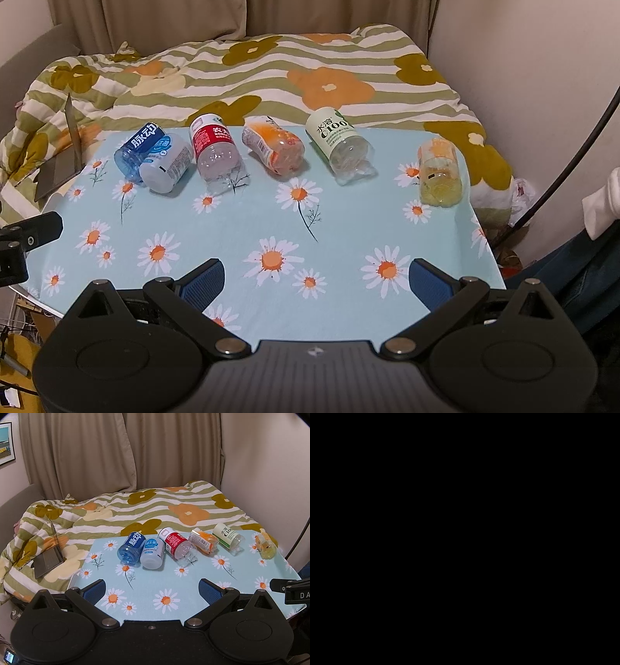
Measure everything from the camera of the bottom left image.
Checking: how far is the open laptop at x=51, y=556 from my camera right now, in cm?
About 74.3 centimetres
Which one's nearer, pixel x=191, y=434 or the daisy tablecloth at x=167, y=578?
The daisy tablecloth at x=167, y=578
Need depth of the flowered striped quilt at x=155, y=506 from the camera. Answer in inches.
About 39.1 inches
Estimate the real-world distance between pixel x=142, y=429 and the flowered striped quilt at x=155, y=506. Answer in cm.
About 83.8 centimetres
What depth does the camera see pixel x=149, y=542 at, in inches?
About 15.7 inches
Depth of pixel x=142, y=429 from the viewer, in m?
About 1.035 metres
